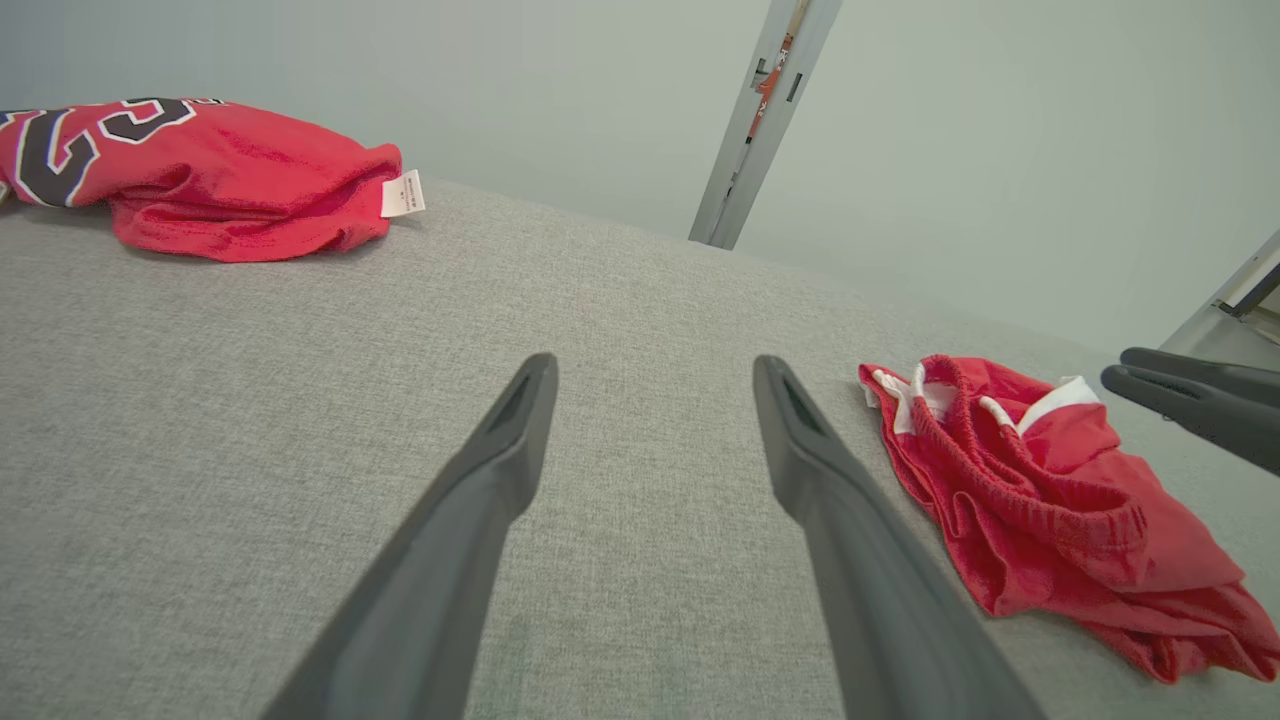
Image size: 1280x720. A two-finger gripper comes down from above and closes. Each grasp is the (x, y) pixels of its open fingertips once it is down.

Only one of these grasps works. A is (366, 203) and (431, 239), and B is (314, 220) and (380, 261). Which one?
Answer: B

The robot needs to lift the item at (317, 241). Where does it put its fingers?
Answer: [[320, 221], [371, 263]]

